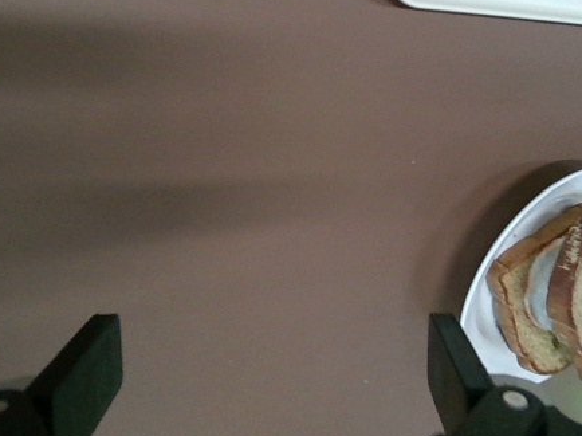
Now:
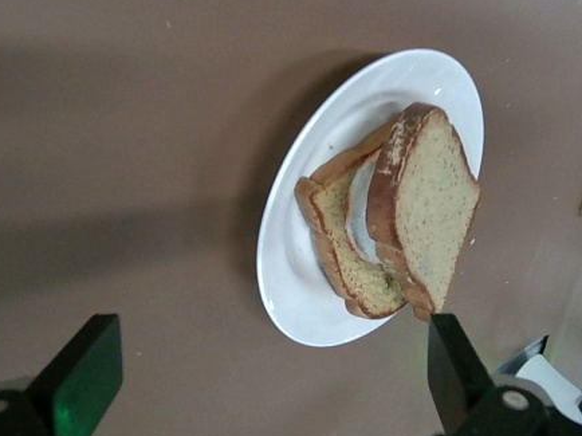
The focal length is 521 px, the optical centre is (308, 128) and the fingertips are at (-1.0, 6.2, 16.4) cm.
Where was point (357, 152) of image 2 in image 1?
[536, 240]
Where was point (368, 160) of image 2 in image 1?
[545, 248]
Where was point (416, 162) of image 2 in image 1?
out of view
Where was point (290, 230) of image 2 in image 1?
[479, 300]
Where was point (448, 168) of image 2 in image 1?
out of view
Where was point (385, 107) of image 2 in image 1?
[560, 203]
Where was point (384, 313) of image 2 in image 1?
[550, 370]
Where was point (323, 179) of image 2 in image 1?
[509, 262]
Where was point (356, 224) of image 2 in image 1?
[532, 299]
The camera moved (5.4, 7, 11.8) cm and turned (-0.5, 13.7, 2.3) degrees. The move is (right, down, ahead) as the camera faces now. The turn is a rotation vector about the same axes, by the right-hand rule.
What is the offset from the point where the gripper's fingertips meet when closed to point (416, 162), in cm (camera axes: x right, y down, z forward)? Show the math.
Match in image 1: out of view, so can't triangulate
Depth by eye ~ 31.5 cm
Right of the camera = (x - centre x) * depth / focal length = (416 - 308) * 31.5 / 521 = 6.5 cm
Down from the camera = (y - centre y) * depth / focal length = (162 - 128) * 31.5 / 521 = 2.1 cm
Offset = (right, down, depth) - fingertips = (6.5, 2.1, 31.5) - (-1.0, 6.2, 16.4) = (7.5, -4.1, 15.1) cm
Between the fingers? no
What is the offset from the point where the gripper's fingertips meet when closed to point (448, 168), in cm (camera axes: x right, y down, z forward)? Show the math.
Match in image 1: out of view, so can't triangulate
Depth by eye ~ 35.8 cm
Right of the camera = (x - centre x) * depth / focal length = (448 - 308) * 35.8 / 521 = 9.6 cm
Down from the camera = (y - centre y) * depth / focal length = (168 - 128) * 35.8 / 521 = 2.7 cm
Offset = (right, down, depth) - fingertips = (9.6, 2.7, 35.8) - (-1.0, 6.2, 16.4) = (10.6, -3.5, 19.4) cm
Between the fingers? no
